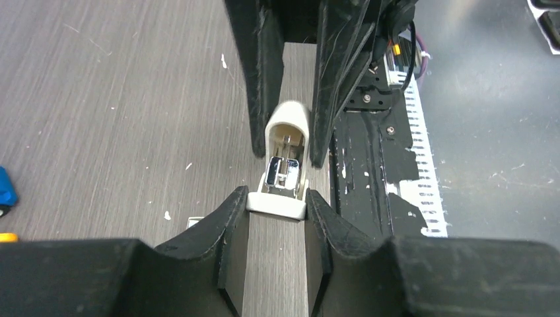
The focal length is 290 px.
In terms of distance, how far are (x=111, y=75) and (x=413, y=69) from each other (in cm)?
44.3

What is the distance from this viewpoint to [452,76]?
16.97 inches

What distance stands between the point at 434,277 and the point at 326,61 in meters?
0.105

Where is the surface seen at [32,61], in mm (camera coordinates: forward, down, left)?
(403, -139, 352)

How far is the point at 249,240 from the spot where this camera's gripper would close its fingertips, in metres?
0.193

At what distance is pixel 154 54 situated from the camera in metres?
0.419

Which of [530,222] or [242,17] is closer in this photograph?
[242,17]

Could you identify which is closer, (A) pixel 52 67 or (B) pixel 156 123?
(B) pixel 156 123

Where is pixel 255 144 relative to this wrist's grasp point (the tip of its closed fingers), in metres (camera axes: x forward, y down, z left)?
(-0.005, -0.026, 0.009)

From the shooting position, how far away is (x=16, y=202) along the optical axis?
0.326m

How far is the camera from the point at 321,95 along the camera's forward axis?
127 mm

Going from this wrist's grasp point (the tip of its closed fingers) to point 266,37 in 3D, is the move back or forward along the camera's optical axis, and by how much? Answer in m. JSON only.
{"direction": "back", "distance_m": 0.023}

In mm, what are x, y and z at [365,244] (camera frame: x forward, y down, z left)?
(77, 23, -23)

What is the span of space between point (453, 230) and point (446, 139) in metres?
0.125

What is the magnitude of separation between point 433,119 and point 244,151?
0.875 ft

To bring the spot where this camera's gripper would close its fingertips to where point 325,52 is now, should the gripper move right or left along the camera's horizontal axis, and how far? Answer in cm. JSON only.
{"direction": "right", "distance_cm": 2.2}

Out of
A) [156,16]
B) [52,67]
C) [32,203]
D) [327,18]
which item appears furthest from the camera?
[156,16]

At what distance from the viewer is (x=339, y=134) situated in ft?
1.255

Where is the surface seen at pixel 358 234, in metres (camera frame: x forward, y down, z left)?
(0.086, 0.023, -0.024)

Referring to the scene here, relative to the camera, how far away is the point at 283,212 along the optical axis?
0.387ft

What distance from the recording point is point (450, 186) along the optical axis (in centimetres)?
36.0

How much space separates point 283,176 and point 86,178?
31.6 cm

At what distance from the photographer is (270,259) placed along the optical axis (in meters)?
0.318

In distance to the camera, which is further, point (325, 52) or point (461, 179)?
point (461, 179)

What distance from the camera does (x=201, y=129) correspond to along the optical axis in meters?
0.376

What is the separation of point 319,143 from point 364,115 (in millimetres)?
281

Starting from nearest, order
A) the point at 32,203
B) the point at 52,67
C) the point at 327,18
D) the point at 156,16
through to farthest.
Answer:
the point at 327,18 < the point at 32,203 < the point at 52,67 < the point at 156,16
